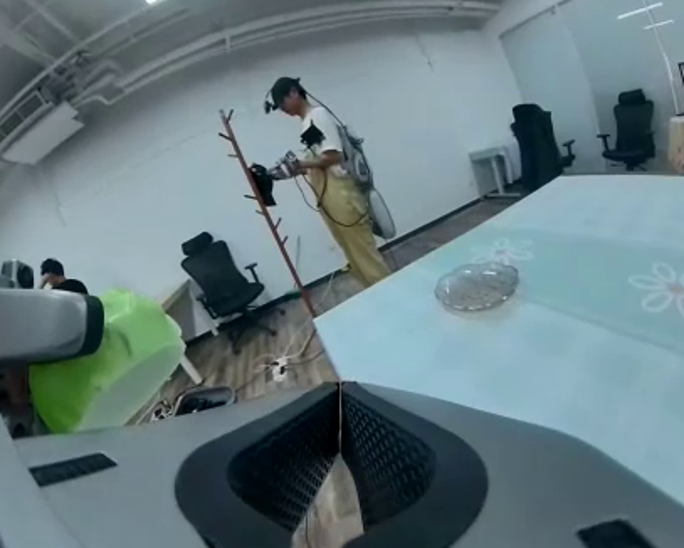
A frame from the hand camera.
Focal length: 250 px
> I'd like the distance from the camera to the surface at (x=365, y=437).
Roughly 9 centimetres.
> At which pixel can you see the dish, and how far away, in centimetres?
(x=478, y=284), 46 centimetres
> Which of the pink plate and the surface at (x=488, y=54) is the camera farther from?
I can't see the pink plate here.
